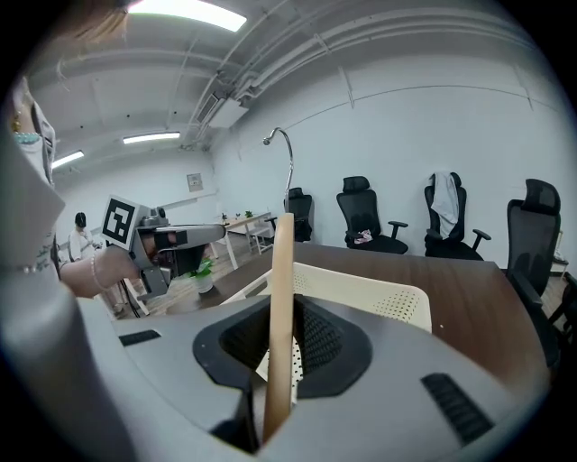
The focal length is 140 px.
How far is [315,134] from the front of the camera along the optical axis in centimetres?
174.2

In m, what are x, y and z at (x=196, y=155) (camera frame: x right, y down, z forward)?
(-2.985, -2.382, 3.625)

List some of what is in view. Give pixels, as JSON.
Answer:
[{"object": "hanger", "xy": [281, 263]}]

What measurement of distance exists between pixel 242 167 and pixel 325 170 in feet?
6.94

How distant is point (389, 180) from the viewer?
4.377ft

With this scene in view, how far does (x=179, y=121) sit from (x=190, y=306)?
4.03 m

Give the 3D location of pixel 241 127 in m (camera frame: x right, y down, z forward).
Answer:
(-1.101, -2.380, 2.682)

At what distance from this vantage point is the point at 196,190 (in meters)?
3.87

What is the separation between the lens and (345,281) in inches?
11.67

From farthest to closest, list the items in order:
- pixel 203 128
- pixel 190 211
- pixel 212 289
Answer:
pixel 190 211 → pixel 203 128 → pixel 212 289

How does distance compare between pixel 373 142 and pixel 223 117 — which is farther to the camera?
pixel 223 117

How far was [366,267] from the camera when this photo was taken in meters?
0.51

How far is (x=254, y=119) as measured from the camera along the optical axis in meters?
2.36

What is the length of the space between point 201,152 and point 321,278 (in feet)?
17.22

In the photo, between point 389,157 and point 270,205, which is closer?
point 389,157

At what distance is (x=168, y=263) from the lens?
180 mm

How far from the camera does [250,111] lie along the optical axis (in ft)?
7.73

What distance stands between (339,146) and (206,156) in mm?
4356
